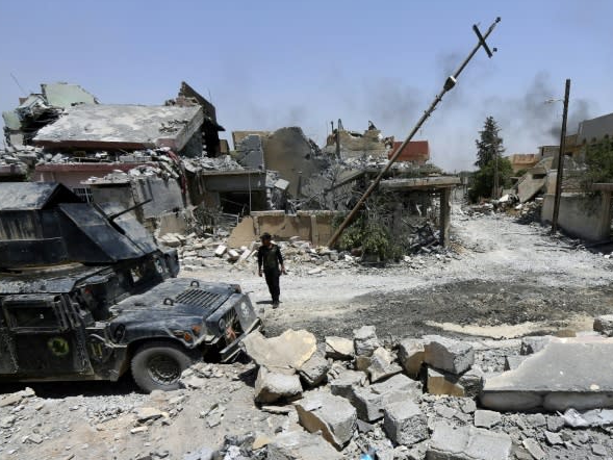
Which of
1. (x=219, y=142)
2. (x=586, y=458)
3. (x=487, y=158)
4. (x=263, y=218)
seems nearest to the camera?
(x=586, y=458)

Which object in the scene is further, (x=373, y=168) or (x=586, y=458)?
(x=373, y=168)

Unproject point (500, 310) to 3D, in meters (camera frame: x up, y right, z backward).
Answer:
(-1.70, 4.08, -7.20)

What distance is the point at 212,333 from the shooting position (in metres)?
4.67

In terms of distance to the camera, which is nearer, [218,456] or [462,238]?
[218,456]

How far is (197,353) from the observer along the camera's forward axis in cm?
458

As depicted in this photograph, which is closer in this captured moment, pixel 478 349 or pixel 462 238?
pixel 478 349

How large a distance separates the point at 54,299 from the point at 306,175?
2027 centimetres

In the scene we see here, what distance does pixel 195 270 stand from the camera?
11.5m

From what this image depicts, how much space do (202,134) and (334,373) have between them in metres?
22.8

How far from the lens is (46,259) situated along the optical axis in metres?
5.05

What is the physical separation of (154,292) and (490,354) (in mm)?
5007

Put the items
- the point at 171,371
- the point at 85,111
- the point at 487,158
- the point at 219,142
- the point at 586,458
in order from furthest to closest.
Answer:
the point at 487,158, the point at 219,142, the point at 85,111, the point at 171,371, the point at 586,458

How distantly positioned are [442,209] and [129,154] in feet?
51.0

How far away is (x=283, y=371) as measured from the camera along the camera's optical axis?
4.13m

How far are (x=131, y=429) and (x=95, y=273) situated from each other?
84.1 inches

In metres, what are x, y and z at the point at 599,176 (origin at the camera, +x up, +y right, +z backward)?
(2.22, 12.25, -14.35)

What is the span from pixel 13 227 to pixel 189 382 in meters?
3.26

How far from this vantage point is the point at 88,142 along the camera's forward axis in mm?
19494

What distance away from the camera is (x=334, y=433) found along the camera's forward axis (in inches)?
125

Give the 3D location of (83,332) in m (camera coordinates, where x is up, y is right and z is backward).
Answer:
(-1.31, -2.83, -4.54)

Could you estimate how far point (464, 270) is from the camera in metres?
11.0

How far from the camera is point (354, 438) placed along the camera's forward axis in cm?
334
